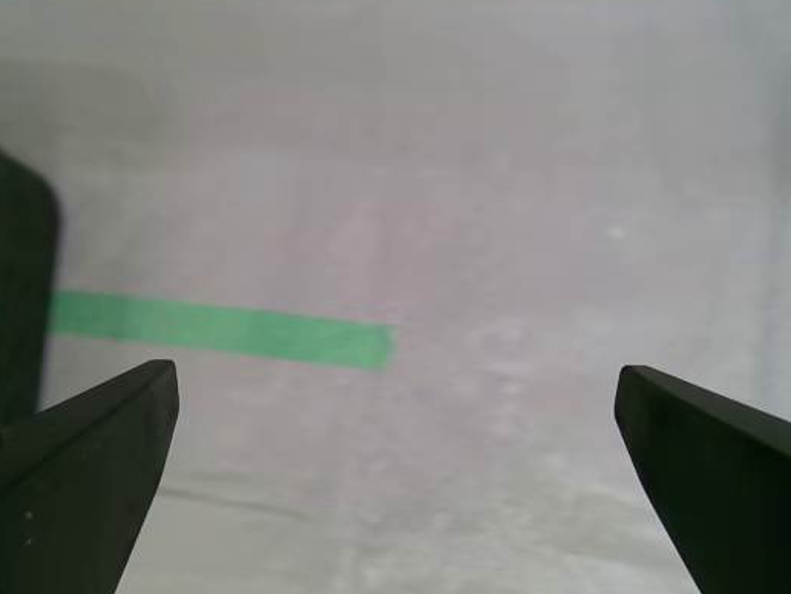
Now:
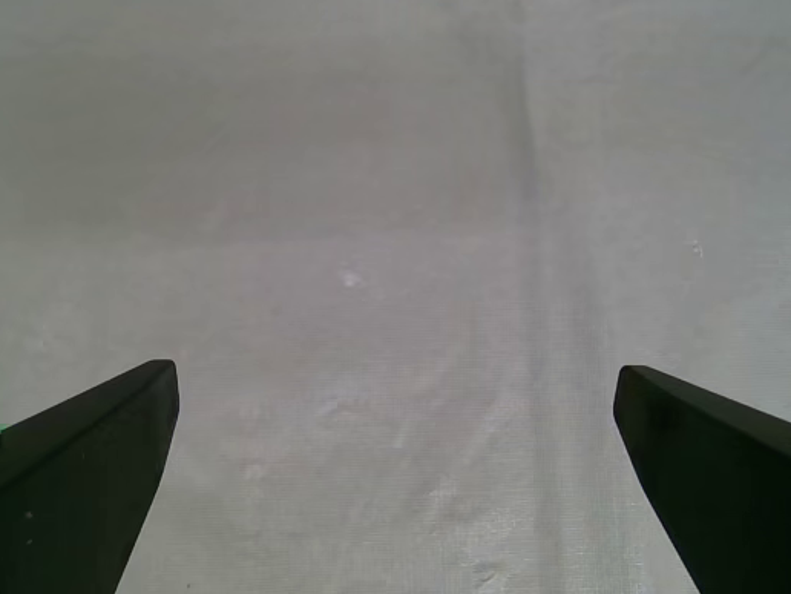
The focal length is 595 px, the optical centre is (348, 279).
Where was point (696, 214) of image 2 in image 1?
out of view
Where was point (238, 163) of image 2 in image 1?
[528, 113]
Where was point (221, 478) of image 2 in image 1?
[480, 388]
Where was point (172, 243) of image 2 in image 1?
[461, 175]
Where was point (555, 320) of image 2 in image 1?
[785, 296]
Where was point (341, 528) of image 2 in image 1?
[578, 447]
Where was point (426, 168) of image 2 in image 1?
[693, 145]
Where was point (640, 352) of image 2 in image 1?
out of view
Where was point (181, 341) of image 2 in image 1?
[460, 264]
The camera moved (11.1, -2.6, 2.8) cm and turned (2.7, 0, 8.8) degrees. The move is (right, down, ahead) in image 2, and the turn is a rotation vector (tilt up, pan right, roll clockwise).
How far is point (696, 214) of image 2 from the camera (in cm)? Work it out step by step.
Match in image 1: out of view, so can't triangulate
Depth by eye ≈ 23.7 cm
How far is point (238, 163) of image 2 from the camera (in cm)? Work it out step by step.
Match in image 1: (528, 113)
Lens distortion: small
Without the rotation = (528, 113) rotated by (-2.7, 0, -8.8) degrees = (501, 118)
Parallax in x = 501 - 238 = 263 px
Pixels from centre = 501 - 348 = 153 px
Depth = (focal length * move right - pixels from centre * move ahead) / parallax = (595 * 11.1 - 153 * 2.8) / 263 = (6604.5 - 428.4) / 263 = 6176.1 / 263 = 23.5 cm
